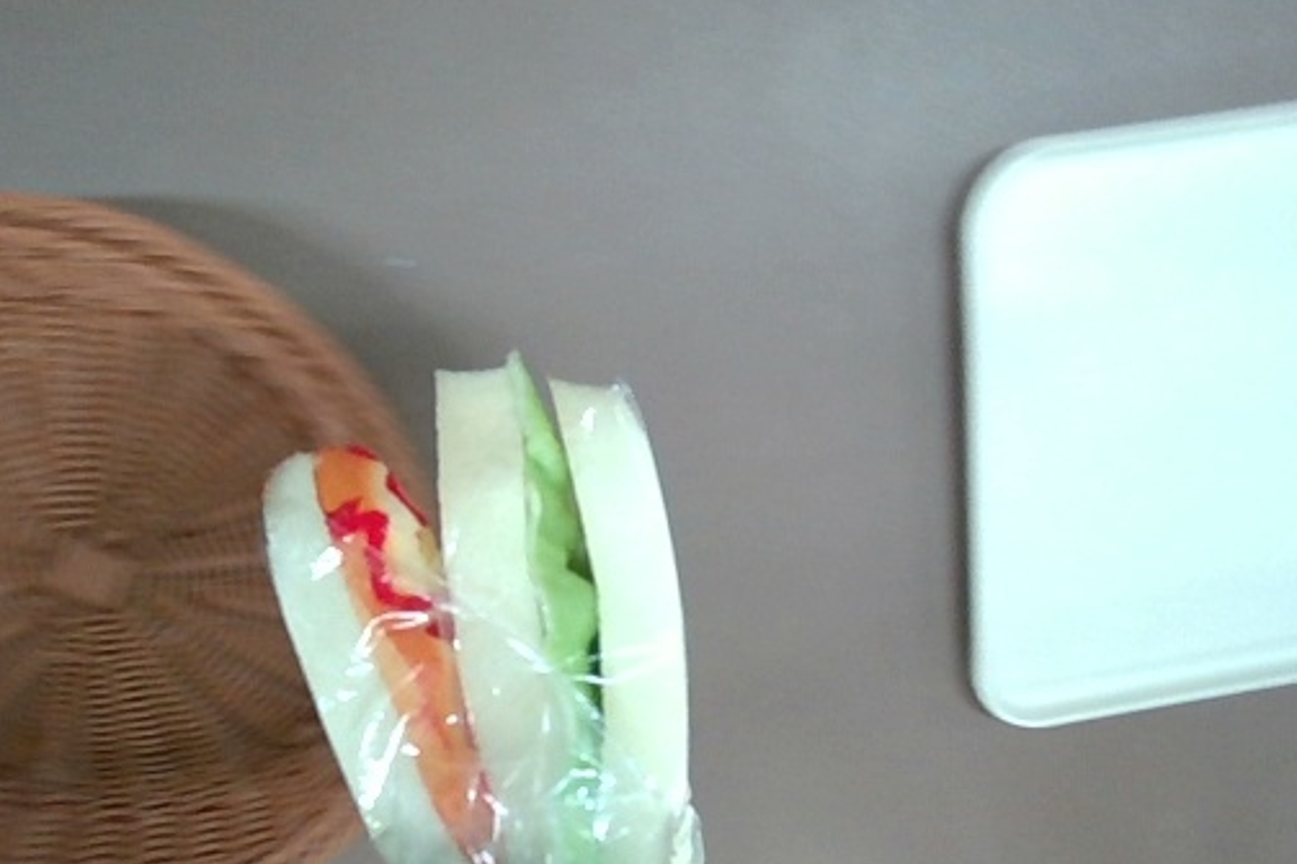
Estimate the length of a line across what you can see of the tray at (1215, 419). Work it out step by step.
True size ≈ 26.8 cm
Edge pixels: (1208, 118), (1222, 695)
Size in the image = √((1222 - 1208)² + (695 - 118)²) = 577 px
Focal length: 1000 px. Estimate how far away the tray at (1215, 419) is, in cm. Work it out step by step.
Distance = focal length · true size / size in the image = 1000 · 26.8 / 577 = 46.4 cm
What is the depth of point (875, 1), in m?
0.378
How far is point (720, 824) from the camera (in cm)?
49.9
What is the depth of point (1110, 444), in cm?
44.4
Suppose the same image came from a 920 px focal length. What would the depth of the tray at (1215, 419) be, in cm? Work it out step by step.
Distance = focal length · true size / size in the image = 920 · 26.8 / 577 = 42.7 cm
